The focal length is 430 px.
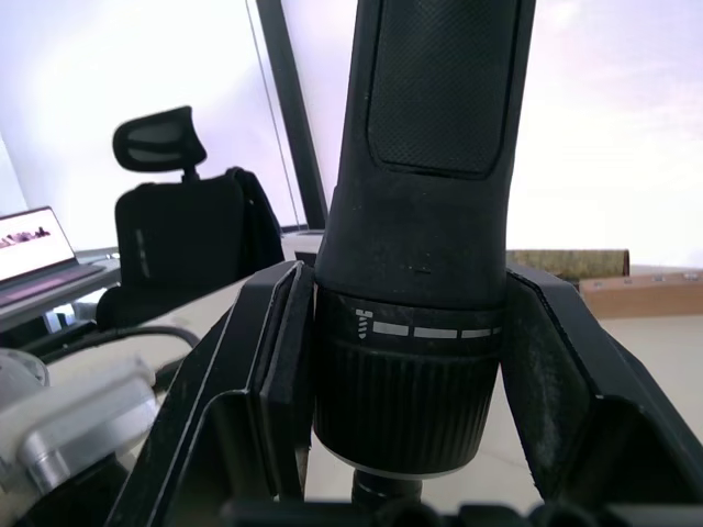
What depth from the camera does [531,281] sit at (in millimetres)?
80

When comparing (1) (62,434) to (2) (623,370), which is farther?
(1) (62,434)

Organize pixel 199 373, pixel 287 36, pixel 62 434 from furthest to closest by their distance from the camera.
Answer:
pixel 287 36, pixel 62 434, pixel 199 373

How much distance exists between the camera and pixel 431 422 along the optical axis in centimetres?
7.9

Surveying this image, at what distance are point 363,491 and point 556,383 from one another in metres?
0.045

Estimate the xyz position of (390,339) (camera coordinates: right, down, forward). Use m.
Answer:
(0.007, 0.014, 0.075)

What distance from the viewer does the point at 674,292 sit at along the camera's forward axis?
424mm

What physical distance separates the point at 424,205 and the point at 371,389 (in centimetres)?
3.4

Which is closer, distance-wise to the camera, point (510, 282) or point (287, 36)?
point (510, 282)

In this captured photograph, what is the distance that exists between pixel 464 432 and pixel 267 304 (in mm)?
45

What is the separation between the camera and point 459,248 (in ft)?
0.253

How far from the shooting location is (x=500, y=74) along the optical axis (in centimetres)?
7.6

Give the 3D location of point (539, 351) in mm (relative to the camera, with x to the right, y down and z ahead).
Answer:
(30, 15, 70)

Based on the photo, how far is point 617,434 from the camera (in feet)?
0.194

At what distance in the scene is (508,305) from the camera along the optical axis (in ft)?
0.272

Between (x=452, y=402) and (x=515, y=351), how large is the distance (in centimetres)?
1.5

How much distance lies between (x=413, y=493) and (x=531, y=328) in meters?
0.042

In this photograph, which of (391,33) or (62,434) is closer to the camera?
(391,33)

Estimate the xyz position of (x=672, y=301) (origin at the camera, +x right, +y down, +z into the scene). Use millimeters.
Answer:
(318, 40, 427)

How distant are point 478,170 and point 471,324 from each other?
0.090 feet

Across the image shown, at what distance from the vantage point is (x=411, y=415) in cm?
7.8

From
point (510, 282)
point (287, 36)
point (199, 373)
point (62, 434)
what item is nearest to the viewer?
point (199, 373)

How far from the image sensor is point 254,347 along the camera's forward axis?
0.065m
